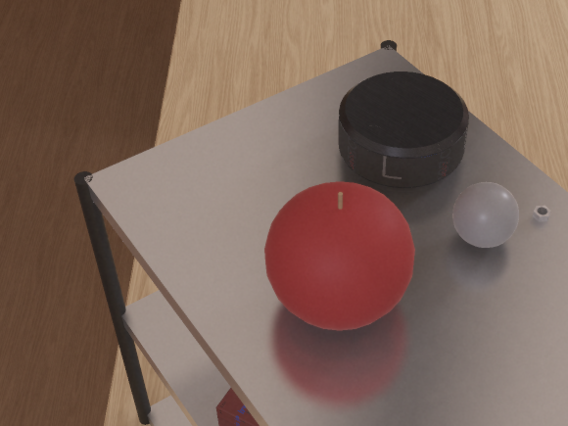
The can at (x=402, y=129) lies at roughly 61 cm from the camera.
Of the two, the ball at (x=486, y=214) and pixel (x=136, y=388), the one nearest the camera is the ball at (x=486, y=214).
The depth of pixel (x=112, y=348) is 190 cm.
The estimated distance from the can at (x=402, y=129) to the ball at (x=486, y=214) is 9 cm.
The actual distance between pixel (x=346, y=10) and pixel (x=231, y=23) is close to 15 cm.
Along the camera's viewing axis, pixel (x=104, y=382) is 185 cm out.
